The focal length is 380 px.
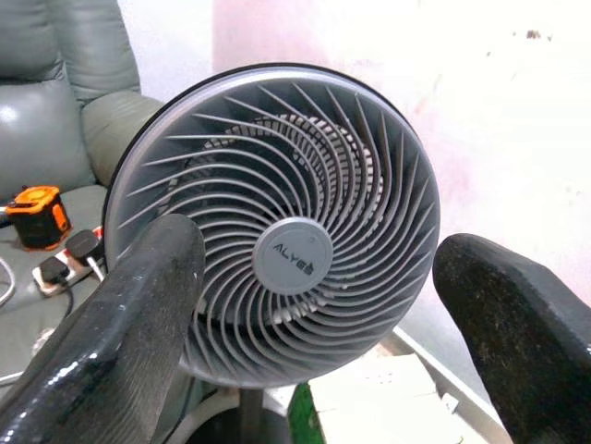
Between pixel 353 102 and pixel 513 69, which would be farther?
pixel 513 69

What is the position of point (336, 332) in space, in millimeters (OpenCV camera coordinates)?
(33, 92, 314)

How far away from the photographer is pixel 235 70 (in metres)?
0.247

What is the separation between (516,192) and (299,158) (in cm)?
57.3

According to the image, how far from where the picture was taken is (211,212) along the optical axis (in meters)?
0.254

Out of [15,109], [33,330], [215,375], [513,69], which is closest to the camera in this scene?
[215,375]

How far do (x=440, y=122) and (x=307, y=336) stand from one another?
595 millimetres

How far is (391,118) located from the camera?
0.267 meters

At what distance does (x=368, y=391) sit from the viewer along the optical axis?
0.765 m

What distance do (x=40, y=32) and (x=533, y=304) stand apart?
1.019 meters

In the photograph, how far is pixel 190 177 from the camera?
0.809 feet

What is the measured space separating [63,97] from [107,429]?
96.6 cm

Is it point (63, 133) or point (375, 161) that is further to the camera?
point (63, 133)

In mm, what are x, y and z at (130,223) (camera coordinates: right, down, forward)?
(-106, 1, 241)

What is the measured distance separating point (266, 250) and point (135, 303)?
8.02 inches

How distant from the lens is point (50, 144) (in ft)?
2.653

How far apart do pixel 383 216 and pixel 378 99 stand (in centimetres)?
8.8

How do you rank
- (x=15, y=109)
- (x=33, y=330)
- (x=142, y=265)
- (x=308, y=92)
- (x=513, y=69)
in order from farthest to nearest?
(x=15, y=109) → (x=513, y=69) → (x=33, y=330) → (x=308, y=92) → (x=142, y=265)

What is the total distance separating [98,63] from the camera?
863mm

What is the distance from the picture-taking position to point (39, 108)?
0.802 m

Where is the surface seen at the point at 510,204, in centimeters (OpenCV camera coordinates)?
(39.4, -3.1, 69.3)

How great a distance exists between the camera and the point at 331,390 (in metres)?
0.748

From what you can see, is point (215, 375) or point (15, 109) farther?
point (15, 109)
